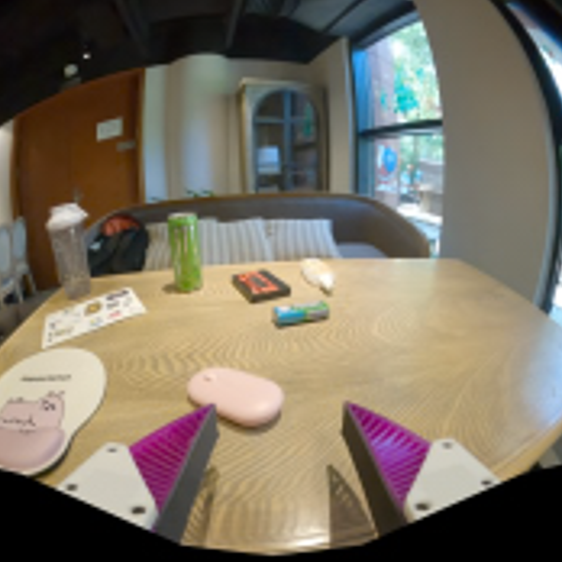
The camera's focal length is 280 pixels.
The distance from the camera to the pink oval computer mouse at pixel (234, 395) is 25.6 centimeters.
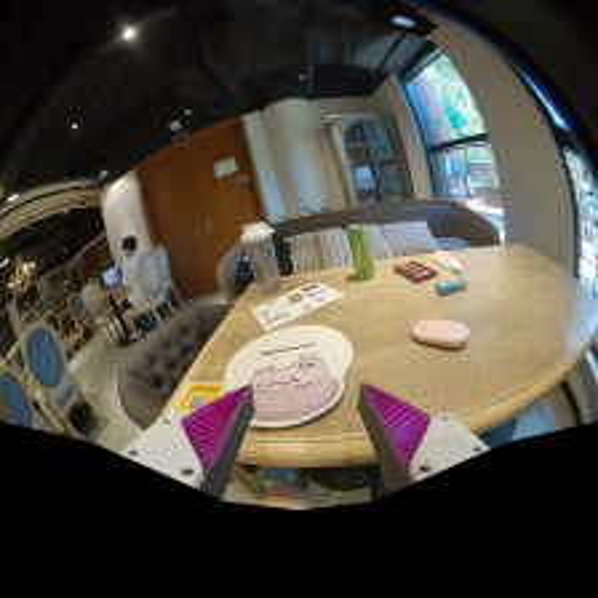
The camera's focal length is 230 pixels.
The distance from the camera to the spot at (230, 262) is 151.0 centimeters.
